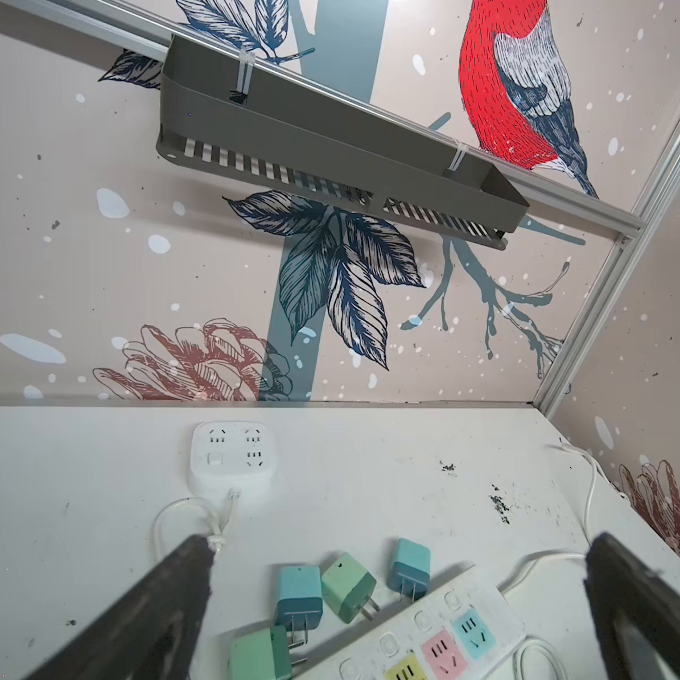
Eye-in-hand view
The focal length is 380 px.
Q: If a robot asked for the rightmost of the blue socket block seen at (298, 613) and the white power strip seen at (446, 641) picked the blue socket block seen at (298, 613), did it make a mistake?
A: yes
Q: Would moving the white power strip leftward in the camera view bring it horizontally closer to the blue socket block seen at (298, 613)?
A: yes
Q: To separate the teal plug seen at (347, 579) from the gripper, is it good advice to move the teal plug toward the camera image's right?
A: no
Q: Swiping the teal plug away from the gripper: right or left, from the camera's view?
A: left
